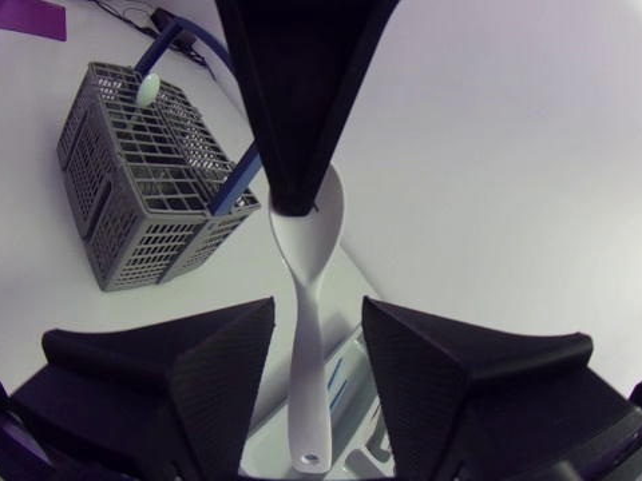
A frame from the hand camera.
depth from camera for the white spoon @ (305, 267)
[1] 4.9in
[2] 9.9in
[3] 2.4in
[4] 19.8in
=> 1
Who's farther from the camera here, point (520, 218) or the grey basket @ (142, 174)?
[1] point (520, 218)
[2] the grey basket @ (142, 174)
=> 1
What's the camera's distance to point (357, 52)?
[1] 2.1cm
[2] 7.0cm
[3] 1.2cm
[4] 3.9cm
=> 2
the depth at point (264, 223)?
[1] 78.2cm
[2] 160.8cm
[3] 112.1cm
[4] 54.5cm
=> 4
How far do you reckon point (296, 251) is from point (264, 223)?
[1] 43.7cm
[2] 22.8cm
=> 1
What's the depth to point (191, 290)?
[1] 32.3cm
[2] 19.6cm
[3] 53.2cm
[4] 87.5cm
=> 1
